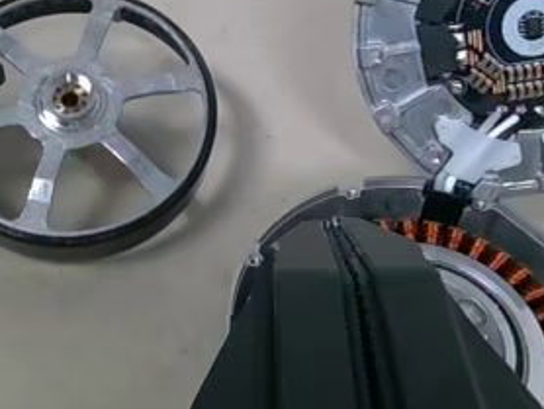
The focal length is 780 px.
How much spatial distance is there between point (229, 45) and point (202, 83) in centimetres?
4.8

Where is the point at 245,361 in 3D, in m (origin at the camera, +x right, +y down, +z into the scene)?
(-0.003, 0.014, 0.073)

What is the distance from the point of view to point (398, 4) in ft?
0.609

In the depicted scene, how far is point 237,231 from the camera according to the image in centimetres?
21.9

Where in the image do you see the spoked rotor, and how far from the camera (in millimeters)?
[73,122], 210 millimeters

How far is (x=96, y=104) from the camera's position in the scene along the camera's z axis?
0.697 ft

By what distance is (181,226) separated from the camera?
0.219 m

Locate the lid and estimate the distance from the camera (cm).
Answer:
(541,12), 18.9 cm

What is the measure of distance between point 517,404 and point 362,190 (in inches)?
5.24

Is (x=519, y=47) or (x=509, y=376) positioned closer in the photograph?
(x=509, y=376)

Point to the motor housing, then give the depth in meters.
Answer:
(517, 308), 0.182 meters

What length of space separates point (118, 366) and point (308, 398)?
0.134m

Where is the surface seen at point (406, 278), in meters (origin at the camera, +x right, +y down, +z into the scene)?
(0.013, 0.007, 0.077)

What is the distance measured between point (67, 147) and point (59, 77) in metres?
0.020

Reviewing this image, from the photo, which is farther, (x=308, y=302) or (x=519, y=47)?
(x=519, y=47)

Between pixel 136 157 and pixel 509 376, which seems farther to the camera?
pixel 136 157

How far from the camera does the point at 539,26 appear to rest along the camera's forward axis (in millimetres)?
189

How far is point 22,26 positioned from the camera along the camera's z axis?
9.34 inches

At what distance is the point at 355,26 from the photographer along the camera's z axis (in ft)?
0.613

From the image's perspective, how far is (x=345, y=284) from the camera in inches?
3.05
